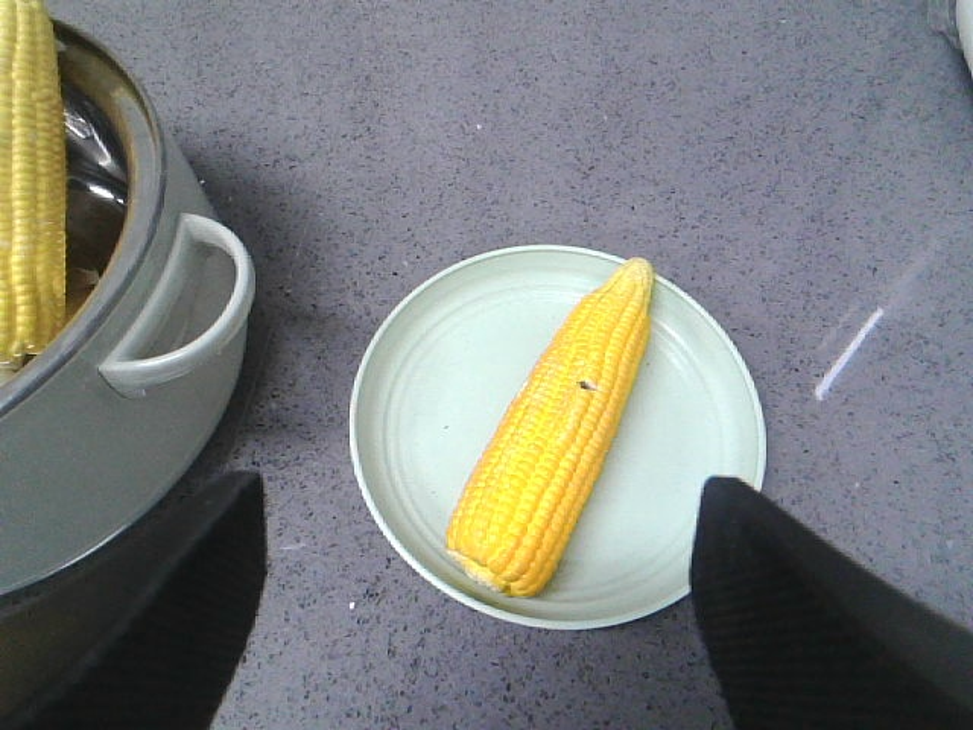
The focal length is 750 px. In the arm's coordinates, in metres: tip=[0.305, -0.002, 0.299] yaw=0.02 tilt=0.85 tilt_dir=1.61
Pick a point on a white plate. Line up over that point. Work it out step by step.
White plate: at (450, 356)
Spot straight below the gripper: (484, 661)
Offset right in the picture ≈ -0.019 m
Offset up in the picture ≈ 0.145 m
Picture right, in the arm's axes = (cos(yaw), sin(yaw)) = (cos(0.02), sin(0.02)) = (1.000, 0.020)
Picture up, in the arm's axes = (-sin(yaw), cos(yaw)) = (-0.020, 1.000)
Move = offset right × picture right + offset up × picture up = -0.019 × (1.000, 0.020) + 0.145 × (-0.020, 1.000) = (-0.022, 0.145) m
New position = tip + move = (0.305, -0.002) + (-0.022, 0.145) = (0.283, 0.143) m
Distance to move = √((-0.022)² + 0.145²) = 0.147 m
Lined up to begin with (within 0.02 m)? 0.147 ≥ 0.02, so no
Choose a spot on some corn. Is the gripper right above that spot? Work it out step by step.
Corn: at (538, 467)
Spot straight below the gripper: (484, 661)
Offset right in the picture ≈ 0.022 m
Offset up in the picture ≈ 0.073 m
Picture right, in the arm's axes = (cos(yaw), sin(yaw)) = (cos(0.02), sin(0.02)) = (1.000, 0.020)
Picture up, in the arm's axes = (-sin(yaw), cos(yaw)) = (-0.020, 1.000)
Move = offset right × picture right + offset up × picture up = 0.022 × (1.000, 0.020) + 0.073 × (-0.020, 1.000) = (0.021, 0.073) m
New position = tip + move = (0.305, -0.002) + (0.021, 0.073) = (0.326, 0.071) m
Distance to move = √(0.021² + 0.073²) = 0.076 m
Lined up (within 0.02 m)? 0.076 ≥ 0.02, so no
